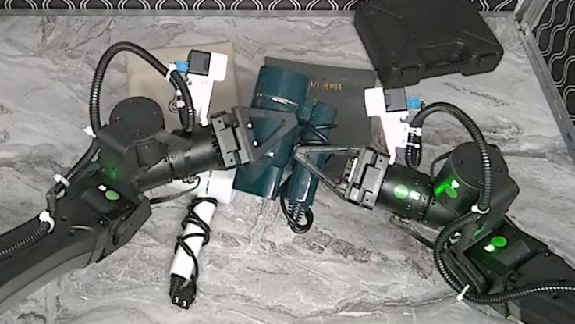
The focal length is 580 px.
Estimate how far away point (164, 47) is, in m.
1.176
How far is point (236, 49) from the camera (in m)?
1.161
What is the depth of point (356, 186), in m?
0.644
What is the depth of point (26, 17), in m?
1.236
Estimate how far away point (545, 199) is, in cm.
96.6
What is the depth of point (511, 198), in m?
0.571
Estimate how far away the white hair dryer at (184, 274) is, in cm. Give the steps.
Opposite edges: (179, 307), (189, 240)
Actual size ≈ 9.5 cm
Size in the image = √((189 - 179)² + (307 - 240)²) = 68 px
Depth = focal length × actual size / size in the image = 580 × 9.5 / 68 = 81.0 cm
